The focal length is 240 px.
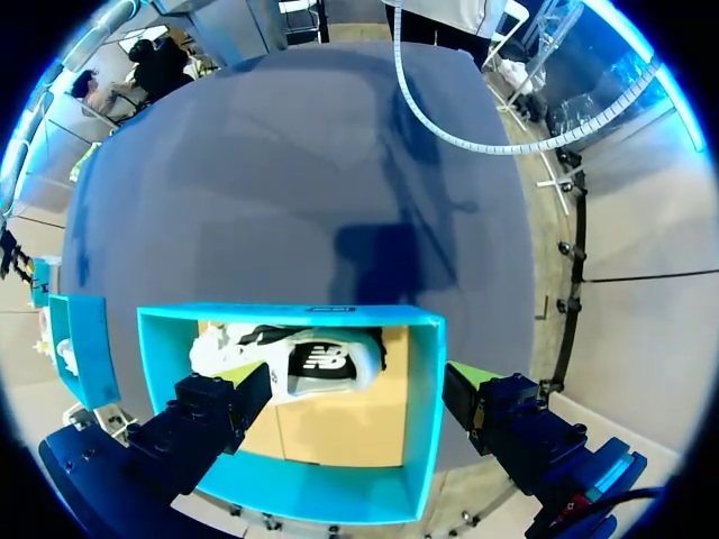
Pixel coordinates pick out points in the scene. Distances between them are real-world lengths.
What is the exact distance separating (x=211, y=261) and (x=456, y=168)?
448 millimetres

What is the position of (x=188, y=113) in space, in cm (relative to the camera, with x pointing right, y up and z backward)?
(-43.5, 41.3, -38.4)

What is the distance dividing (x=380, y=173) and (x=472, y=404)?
352 mm

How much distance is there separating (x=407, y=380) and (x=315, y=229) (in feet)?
0.88

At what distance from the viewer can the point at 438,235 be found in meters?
0.35

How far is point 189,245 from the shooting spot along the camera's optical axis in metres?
0.36

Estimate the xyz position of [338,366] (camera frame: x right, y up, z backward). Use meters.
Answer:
(-0.024, -0.116, -0.286)

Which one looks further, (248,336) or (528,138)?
(528,138)

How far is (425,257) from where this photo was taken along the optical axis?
344 millimetres

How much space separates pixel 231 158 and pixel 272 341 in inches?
13.67

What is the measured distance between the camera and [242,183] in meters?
0.36

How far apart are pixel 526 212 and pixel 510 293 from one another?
0.15m

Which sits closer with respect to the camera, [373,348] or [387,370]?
[373,348]

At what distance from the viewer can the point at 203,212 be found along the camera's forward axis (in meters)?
0.36

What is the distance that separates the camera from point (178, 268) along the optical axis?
0.36 meters

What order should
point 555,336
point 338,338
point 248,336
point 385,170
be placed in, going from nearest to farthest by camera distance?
point 338,338 → point 248,336 → point 385,170 → point 555,336

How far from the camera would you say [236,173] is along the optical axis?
0.36 m

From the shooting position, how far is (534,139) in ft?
3.76

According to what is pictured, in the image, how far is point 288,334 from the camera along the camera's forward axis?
275 millimetres

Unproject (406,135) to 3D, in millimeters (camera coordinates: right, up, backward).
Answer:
(85, 244, -359)

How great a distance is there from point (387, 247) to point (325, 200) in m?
0.12

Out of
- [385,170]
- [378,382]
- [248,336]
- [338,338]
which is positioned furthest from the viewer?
[385,170]

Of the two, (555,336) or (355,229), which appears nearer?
(355,229)
